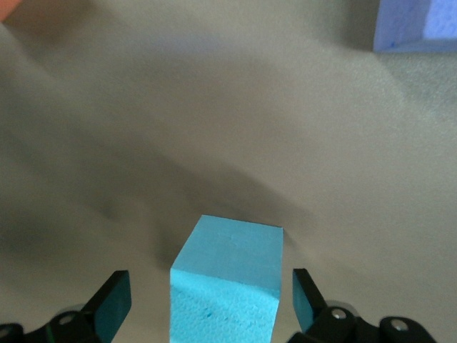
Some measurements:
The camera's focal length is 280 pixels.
Query: Always grabbing the rightmost remaining item in view, which of the blue block @ (x=228, y=279) or the purple block @ (x=417, y=25) gets picked second?
A. the purple block
B. the blue block
Result: B
Query: Does moving the purple block @ (x=417, y=25) a short way to the right in the image take it farther from the blue block @ (x=228, y=279)?
A. no
B. yes
Result: B
Query: If the blue block @ (x=228, y=279) were picked up and set down right beside the purple block @ (x=417, y=25), would it have moved mostly away from the camera or toward the camera?
A. toward the camera
B. away from the camera
Result: A
Query: Suppose a leash fixed at the camera lets a toy go as far as the purple block @ (x=417, y=25) at most. Could the toy get to the blue block @ (x=228, y=279)?
A. no
B. yes
Result: A
